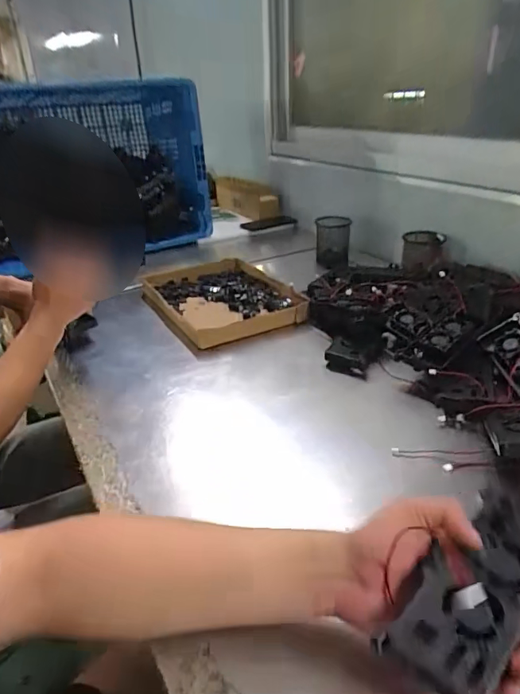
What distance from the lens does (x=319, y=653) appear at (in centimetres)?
36.4

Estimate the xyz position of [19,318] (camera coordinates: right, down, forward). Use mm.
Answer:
(-443, -52, 851)

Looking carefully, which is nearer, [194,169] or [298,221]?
[194,169]

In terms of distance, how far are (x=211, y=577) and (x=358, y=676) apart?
0.441 feet

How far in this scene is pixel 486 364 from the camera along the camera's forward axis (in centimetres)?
64.6

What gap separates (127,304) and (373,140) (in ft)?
2.276

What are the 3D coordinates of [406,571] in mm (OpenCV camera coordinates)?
(106, 162, 335)

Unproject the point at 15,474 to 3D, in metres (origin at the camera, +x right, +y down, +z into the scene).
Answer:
(-0.496, 0.259, 0.937)

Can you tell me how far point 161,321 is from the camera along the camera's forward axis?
888 mm

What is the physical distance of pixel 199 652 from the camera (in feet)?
1.186

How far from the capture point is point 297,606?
344 millimetres

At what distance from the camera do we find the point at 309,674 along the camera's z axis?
354mm

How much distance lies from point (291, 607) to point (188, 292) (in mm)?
747

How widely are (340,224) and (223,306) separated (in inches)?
15.04

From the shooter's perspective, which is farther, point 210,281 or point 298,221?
point 298,221

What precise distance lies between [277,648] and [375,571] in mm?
112

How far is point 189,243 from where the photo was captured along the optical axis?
1.317 metres

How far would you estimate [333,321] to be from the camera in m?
0.829

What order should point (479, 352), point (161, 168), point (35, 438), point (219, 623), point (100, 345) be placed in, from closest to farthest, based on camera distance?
point (219, 623), point (479, 352), point (100, 345), point (35, 438), point (161, 168)

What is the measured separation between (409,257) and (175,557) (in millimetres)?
819

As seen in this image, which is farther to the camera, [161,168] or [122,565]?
[161,168]

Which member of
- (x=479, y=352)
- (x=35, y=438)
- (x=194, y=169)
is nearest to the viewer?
(x=479, y=352)

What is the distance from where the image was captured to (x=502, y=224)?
973 millimetres
